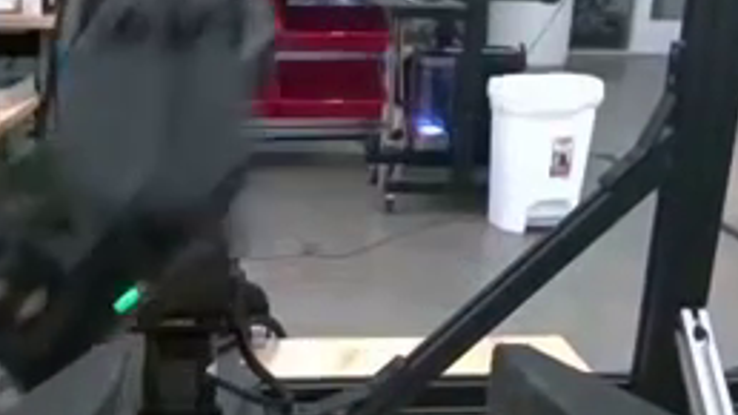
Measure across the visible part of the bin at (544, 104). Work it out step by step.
True size: about 37.2 cm
Edge pixels: (491, 154), (589, 151)
Apparent size = sqrt((589 - 491)^2 + (154 - 151)^2) = 98 px
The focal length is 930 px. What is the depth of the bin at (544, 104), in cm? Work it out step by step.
Distance = focal length * true size / apparent size = 930 * 37.2 / 98 = 353.0 cm
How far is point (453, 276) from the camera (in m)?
3.295
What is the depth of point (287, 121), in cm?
442.8
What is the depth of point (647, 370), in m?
0.697
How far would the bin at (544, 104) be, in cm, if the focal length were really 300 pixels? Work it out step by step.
Distance = focal length * true size / apparent size = 300 * 37.2 / 98 = 113.9 cm
